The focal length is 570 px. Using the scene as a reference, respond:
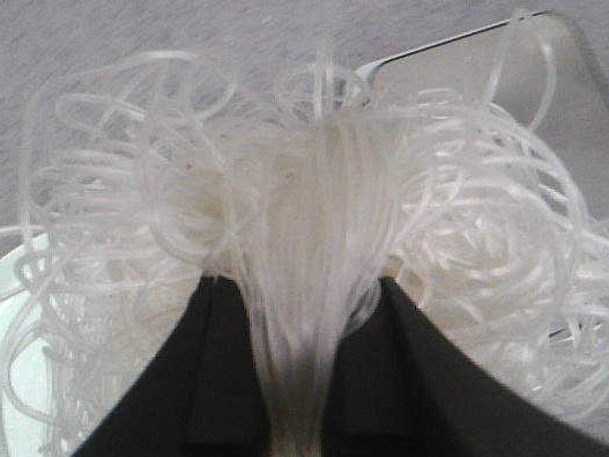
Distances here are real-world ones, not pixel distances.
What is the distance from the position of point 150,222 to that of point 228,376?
4.9 cm

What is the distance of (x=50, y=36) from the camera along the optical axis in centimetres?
35.1

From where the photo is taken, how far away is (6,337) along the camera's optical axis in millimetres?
284

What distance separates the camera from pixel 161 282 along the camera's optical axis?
12.9 cm

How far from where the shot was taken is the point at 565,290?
14.6 centimetres

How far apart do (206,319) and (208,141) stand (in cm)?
4.0

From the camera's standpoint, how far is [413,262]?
124mm

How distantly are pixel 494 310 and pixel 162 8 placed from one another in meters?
0.309

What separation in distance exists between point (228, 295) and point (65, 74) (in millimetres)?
296

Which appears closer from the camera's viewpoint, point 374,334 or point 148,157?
point 374,334

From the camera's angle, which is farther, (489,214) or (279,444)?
(489,214)

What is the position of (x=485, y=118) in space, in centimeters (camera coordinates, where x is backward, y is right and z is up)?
(-13.8, 4.4, 2.7)

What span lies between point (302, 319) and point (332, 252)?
0.012m

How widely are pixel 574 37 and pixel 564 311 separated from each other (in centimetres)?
28.2

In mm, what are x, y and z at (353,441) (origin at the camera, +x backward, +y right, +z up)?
(-79, 6, -28)

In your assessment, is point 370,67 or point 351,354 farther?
point 370,67

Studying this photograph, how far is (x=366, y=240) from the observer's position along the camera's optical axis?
103 mm

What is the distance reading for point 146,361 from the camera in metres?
0.136

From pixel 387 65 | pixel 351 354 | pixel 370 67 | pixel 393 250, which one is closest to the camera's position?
pixel 351 354

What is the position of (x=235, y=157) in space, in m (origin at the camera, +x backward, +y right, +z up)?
(-0.115, -0.014, 0.014)

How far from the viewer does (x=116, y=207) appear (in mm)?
134

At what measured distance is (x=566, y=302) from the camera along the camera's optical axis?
167 millimetres

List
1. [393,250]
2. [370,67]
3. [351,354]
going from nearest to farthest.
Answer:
[351,354] < [393,250] < [370,67]
